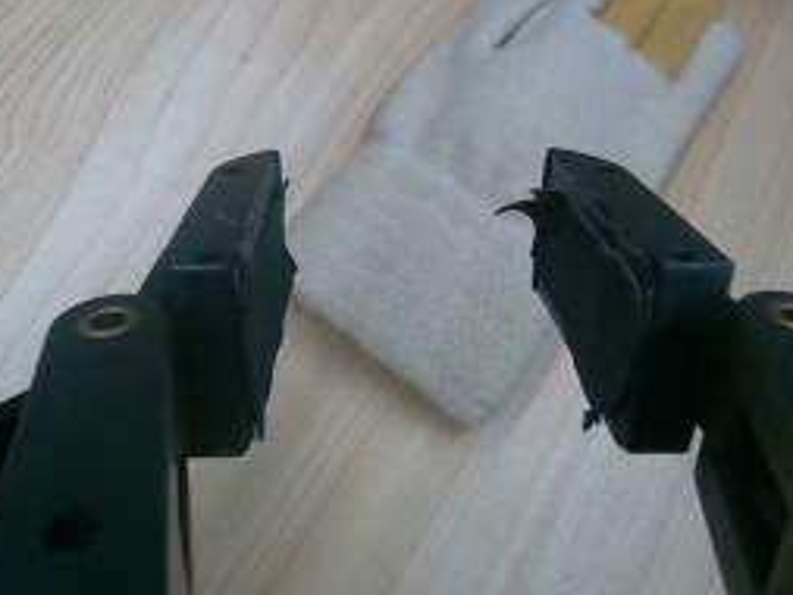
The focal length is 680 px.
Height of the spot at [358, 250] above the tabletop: 1.6 centimeters
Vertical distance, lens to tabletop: 18.2 centimeters
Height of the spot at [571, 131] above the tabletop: 2.4 centimeters
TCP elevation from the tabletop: 8.1 centimeters
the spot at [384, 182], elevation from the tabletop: 1.6 centimeters
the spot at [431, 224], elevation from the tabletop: 1.8 centimeters
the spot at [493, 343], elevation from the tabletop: 1.7 centimeters
